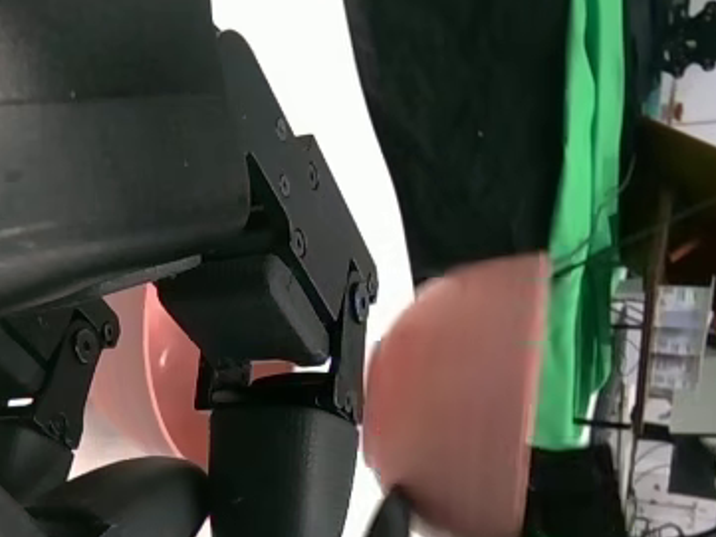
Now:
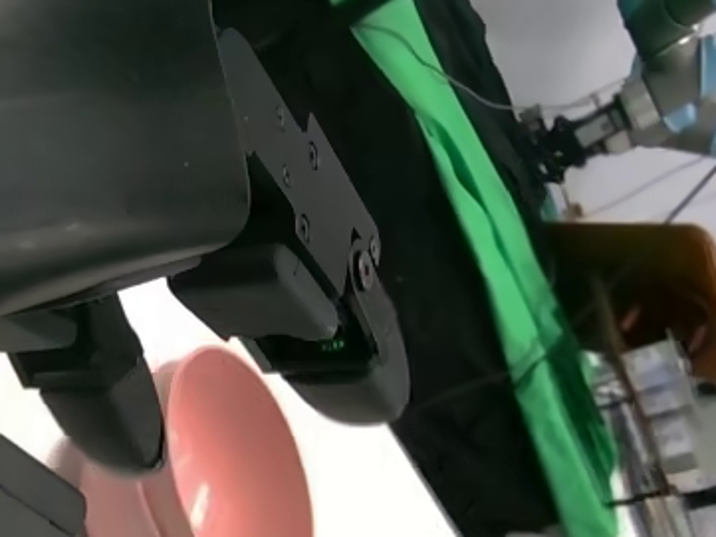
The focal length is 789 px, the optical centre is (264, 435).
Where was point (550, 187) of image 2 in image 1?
[664, 77]
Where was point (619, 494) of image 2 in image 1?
[591, 413]
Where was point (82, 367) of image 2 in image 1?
moved
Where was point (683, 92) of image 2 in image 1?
out of view
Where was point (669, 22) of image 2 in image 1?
out of view
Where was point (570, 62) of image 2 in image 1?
out of view
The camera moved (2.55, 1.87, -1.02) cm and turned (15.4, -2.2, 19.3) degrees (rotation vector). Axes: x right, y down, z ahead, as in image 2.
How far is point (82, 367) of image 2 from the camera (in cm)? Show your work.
In image 1: it moved, so can't triangulate
Depth by eye ≈ 13.3 cm
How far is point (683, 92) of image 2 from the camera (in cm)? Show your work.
In image 1: out of view, so can't triangulate
Depth by eye ≈ 119.7 cm
